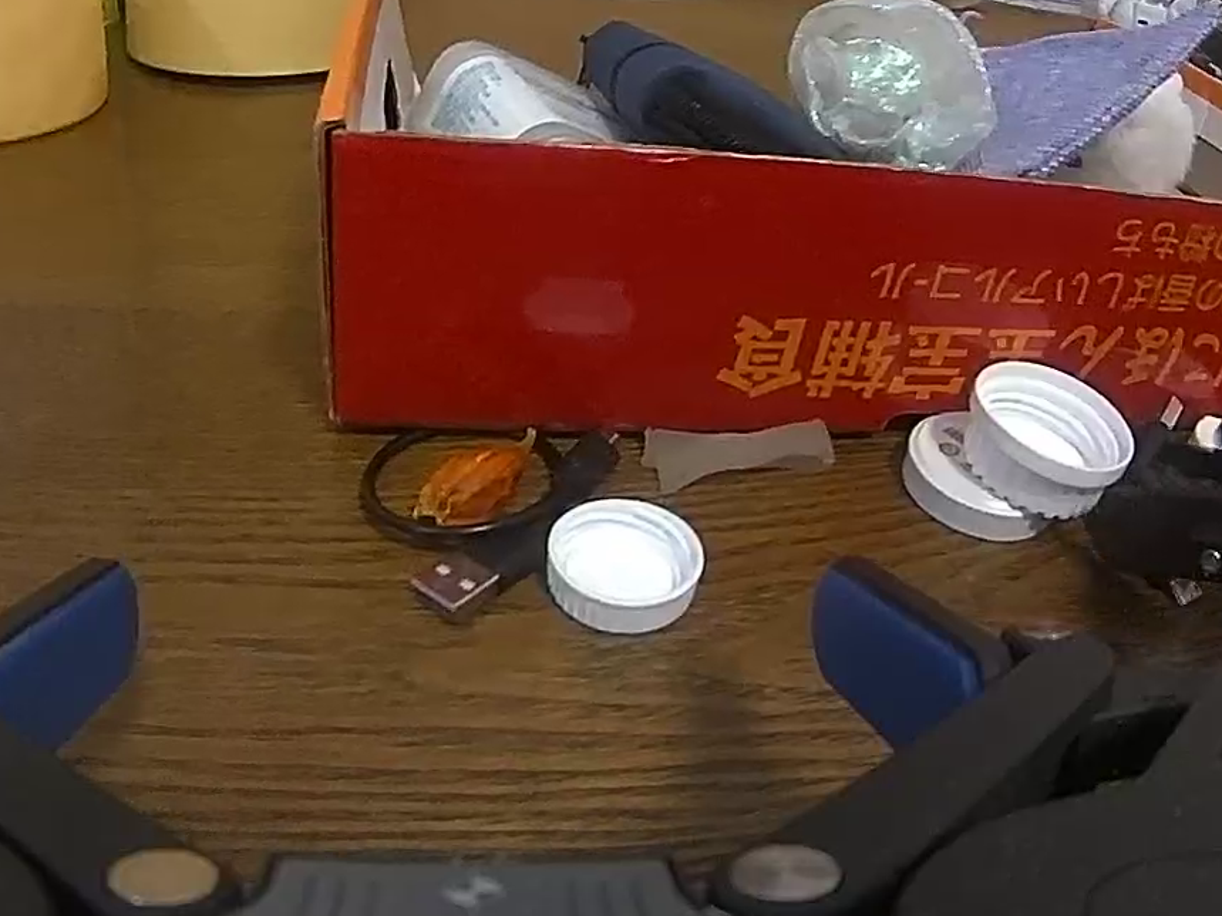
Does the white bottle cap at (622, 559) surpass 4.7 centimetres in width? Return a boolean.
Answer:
false
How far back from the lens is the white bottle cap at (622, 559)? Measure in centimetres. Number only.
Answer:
19.7
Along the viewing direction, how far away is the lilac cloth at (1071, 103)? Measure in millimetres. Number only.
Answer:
241
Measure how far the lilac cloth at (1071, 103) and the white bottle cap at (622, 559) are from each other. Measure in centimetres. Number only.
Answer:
16.8
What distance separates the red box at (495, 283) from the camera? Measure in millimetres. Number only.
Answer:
220
